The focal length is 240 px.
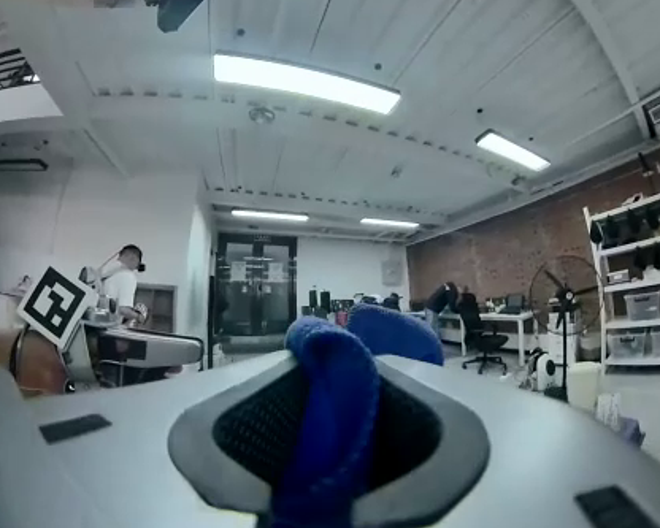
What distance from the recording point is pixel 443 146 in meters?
2.493

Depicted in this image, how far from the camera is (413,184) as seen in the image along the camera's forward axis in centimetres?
355.3

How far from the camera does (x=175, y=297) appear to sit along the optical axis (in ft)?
8.481

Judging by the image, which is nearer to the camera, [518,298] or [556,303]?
[556,303]

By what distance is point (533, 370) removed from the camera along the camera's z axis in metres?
2.113

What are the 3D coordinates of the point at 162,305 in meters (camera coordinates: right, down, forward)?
(-1.964, 0.524, 2.527)

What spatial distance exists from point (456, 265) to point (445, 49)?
175.38 inches

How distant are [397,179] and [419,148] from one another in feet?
3.255

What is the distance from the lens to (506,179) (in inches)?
115.98

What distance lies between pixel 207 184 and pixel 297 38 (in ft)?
9.302

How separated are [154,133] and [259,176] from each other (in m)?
1.510

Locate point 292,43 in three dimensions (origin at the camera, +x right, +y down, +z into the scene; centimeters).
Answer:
(-27.4, -151.8, 125.6)

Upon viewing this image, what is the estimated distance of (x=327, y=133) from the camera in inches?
81.54

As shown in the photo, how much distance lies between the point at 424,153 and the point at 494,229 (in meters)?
2.647

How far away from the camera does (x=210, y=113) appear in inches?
69.33

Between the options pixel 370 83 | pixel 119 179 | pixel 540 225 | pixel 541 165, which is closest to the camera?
pixel 370 83

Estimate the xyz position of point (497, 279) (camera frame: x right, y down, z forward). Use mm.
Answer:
(3113, 361, 3951)

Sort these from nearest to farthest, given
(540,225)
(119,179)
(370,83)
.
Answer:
1. (370,83)
2. (119,179)
3. (540,225)

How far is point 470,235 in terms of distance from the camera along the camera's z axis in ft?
14.862

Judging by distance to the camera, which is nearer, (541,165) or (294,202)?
(541,165)

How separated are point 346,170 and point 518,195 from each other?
306.5cm

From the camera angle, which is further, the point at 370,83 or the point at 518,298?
the point at 518,298

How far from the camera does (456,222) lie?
4.781 m
